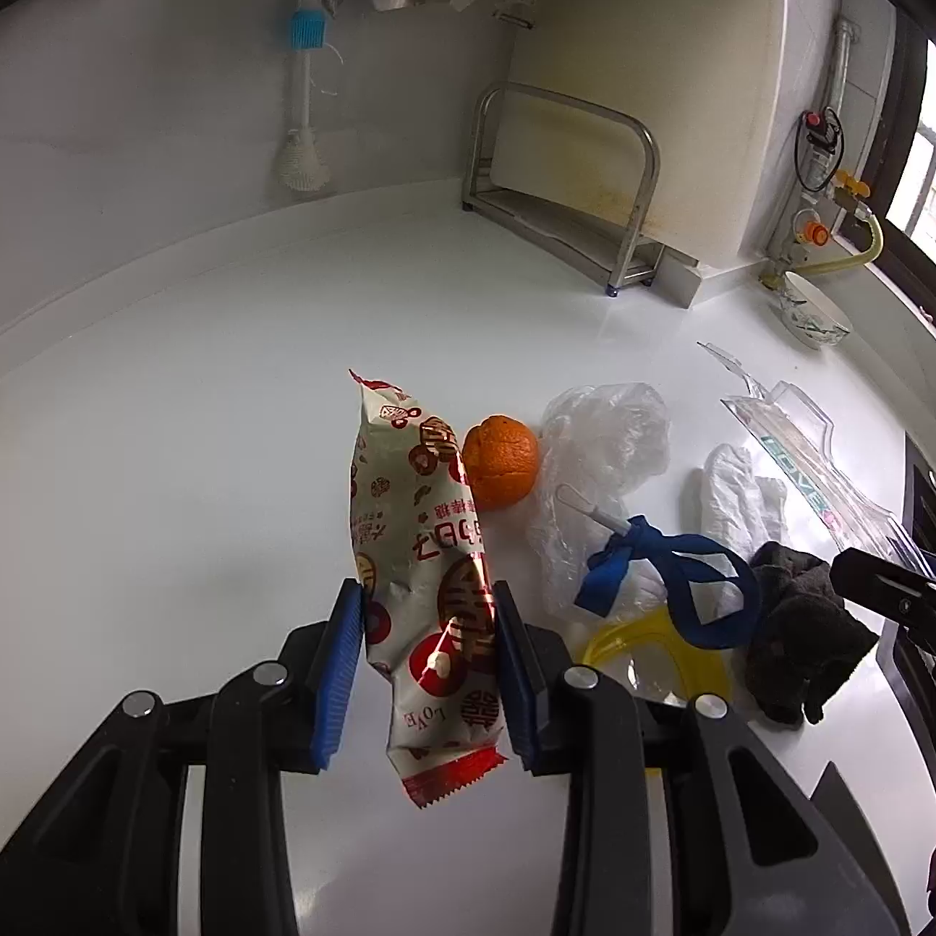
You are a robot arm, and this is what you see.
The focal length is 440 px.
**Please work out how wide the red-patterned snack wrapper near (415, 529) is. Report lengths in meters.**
0.032 m

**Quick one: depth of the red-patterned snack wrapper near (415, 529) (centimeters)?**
11.4 cm

